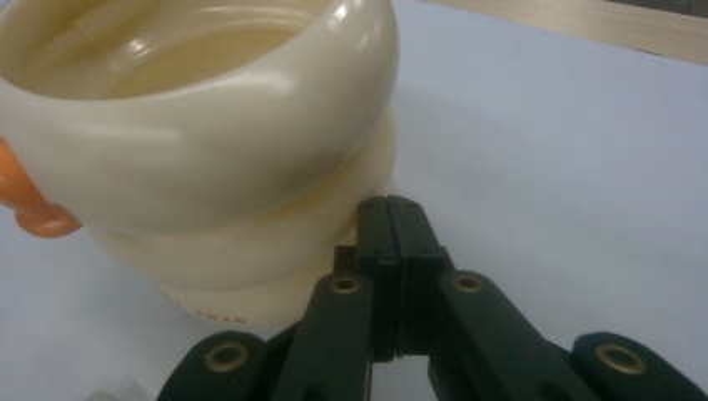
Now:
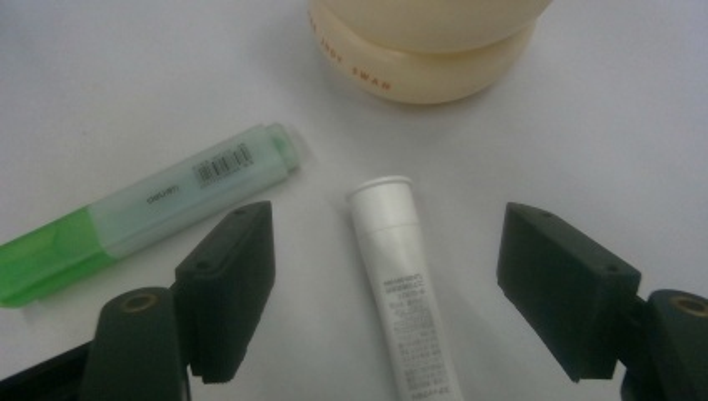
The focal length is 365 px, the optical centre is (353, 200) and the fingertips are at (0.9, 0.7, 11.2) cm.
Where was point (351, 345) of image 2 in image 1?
out of view
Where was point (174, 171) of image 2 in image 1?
out of view
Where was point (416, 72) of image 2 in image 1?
[269, 298]
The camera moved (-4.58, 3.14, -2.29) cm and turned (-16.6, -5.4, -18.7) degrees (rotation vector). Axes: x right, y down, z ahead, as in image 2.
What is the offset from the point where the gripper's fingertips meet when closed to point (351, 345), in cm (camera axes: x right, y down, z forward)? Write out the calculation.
Match in image 1: out of view, so can't triangulate
Depth ≈ 13.6 cm
Right of the camera = (x - centre x) * depth / focal length = (351 - 353) * 13.6 / 365 = -0.1 cm
Down from the camera = (y - centre y) * depth / focal length = (345 - 200) * 13.6 / 365 = 5.4 cm
Offset = (right, down, depth) - fingertips = (-0.1, 5.4, 13.6) - (0.9, 0.7, 11.2) = (-1.0, 4.7, 2.4) cm
Between the fingers? no
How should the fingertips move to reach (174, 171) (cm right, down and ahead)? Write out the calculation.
Match in image 1: out of view, so can't triangulate
Depth ≈ 14.3 cm
Right of the camera = (x - centre x) * depth / focal length = (174 - 353) * 14.3 / 365 = -7.0 cm
Down from the camera = (y - centre y) * depth / focal length = (171 - 200) * 14.3 / 365 = -1.1 cm
Offset = (right, down, depth) - fingertips = (-7.0, -1.1, 14.3) - (0.9, 0.7, 11.2) = (-7.9, -1.8, 3.1) cm
Between the fingers? no
